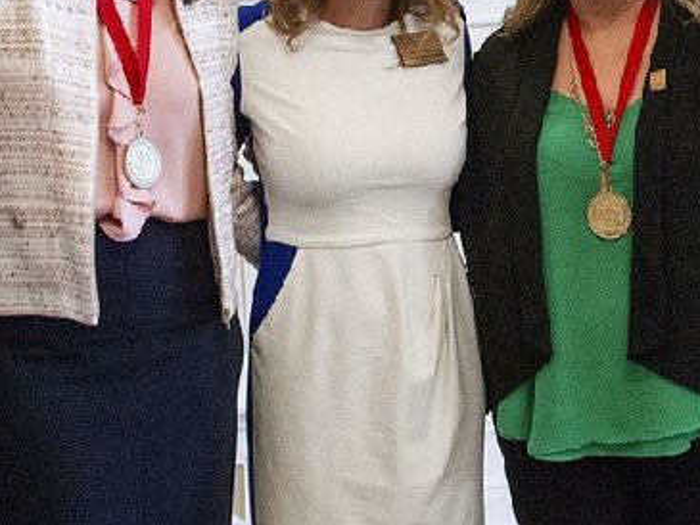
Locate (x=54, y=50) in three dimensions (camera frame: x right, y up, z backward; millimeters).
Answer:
(-334, 240, -2120)

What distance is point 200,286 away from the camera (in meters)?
2.25

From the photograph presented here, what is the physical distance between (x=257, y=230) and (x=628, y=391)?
55 cm

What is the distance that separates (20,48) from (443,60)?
22.1 inches

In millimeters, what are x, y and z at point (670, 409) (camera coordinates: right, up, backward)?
(389, -178, -2264)

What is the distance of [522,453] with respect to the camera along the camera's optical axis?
7.84 feet

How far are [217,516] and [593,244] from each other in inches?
22.6

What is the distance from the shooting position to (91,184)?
211 cm

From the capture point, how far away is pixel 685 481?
2328 mm

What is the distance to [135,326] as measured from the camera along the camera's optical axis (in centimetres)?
220

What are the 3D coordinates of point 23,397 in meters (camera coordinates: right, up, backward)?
(-0.38, -0.16, -2.18)

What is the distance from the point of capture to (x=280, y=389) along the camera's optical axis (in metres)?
2.39

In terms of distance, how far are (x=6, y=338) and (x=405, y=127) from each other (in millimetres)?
557

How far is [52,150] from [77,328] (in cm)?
21

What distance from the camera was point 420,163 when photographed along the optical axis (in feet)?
7.67

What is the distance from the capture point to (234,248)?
233cm

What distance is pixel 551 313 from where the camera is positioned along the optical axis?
231 cm

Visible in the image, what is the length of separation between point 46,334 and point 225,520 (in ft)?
1.18
